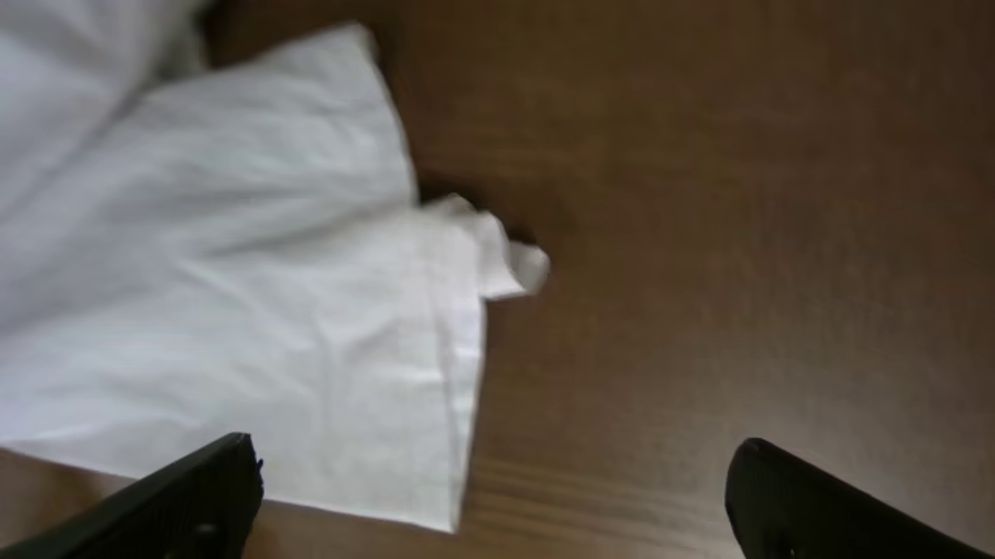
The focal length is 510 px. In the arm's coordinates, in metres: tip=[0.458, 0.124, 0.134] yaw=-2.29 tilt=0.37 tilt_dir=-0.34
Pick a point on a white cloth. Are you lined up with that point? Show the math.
White cloth: at (240, 292)
Going straight down, the gripper lands at: (537, 326)
Offset right in the picture ≈ -0.152 m
Offset up in the picture ≈ 0.013 m
Picture right, in the arm's axes = (cos(yaw), sin(yaw)) = (cos(-2.29), sin(-2.29)) = (-0.659, -0.752)
Picture up, in the arm's axes = (-sin(yaw), cos(yaw)) = (0.752, -0.659)
Move = offset right · picture right + offset up · picture up = -0.152 · (-0.659, -0.752) + 0.013 · (0.752, -0.659) = (0.110, 0.106) m
Goal = tip + move = (0.458, 0.124) + (0.110, 0.106) = (0.568, 0.230) m
Distance to move = √(0.110² + 0.106²) = 0.153 m
Lined up (within 0.02 m)? 0.153 ≥ 0.02, so no
